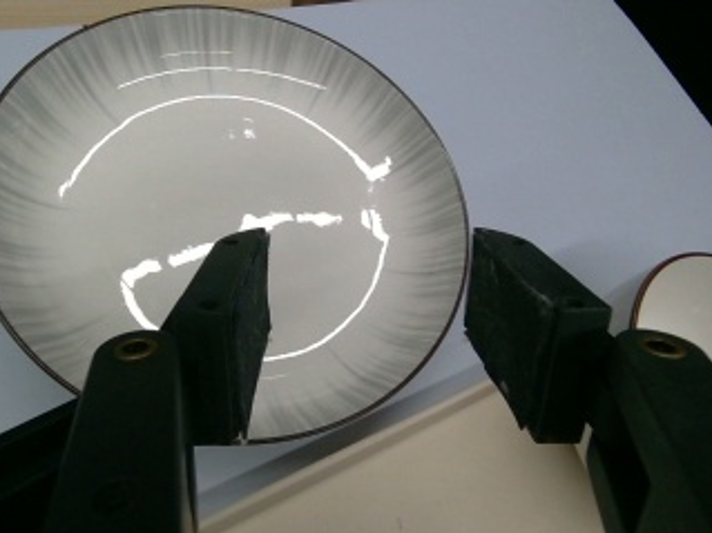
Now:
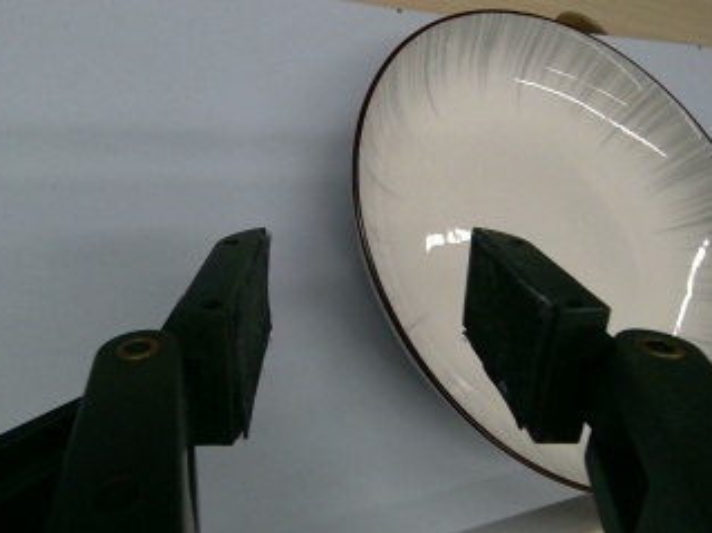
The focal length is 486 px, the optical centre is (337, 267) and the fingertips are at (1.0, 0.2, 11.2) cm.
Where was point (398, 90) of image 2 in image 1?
[46, 108]
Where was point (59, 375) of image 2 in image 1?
out of view
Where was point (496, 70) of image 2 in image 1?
[176, 62]
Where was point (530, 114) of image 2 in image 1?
[227, 97]
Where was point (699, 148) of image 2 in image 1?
[390, 93]
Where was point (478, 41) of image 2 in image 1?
[139, 40]
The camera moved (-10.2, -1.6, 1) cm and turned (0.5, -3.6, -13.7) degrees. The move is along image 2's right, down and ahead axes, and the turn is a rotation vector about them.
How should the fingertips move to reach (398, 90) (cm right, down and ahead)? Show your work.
In image 1: (46, 108)
Lens distortion: small
Corrected for the turn = (46, 108) rotated by (-0.5, 3.6, 13.7) degrees = (130, 59)
Parallax in x = 130 - 398 = -268 px
Pixels from centre = 130 - 337 = -207 px
Depth = (focal length * move right - pixels from centre * move ahead) / parallax = (486 * (-10.2) - (-207) * 1) / (-268) = (-4957.2 - (-207)) / (-268) = -4750.2 / (-268) = 17.7 cm
Right of the camera = (x - centre x) * depth / focal length = (398 - 337) * 17.7 / 486 = 2.2 cm
Down from the camera = (y - centre y) * depth / focal length = (90 - 267) * 17.7 / 486 = -6.4 cm
From the fingertips = (right, down, depth) - fingertips = (2.2, -6.4, 17.7) - (1.0, 0.2, 11.2) = (1.2, -6.6, 6.5) cm
Between the fingers? no
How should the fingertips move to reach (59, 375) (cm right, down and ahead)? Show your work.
In image 1: out of view, so can't triangulate
Depth by eye ≈ 12.8 cm
Right of the camera = (x - centre x) * depth / focal length = (59 - 337) * 12.8 / 486 = -7.3 cm
Down from the camera = (y - centre y) * depth / focal length = (375 - 267) * 12.8 / 486 = 2.8 cm
From the fingertips = (right, down, depth) - fingertips = (-7.3, 2.8, 12.8) - (1.0, 0.2, 11.2) = (-8.3, 2.6, 1.6) cm
Between the fingers? no
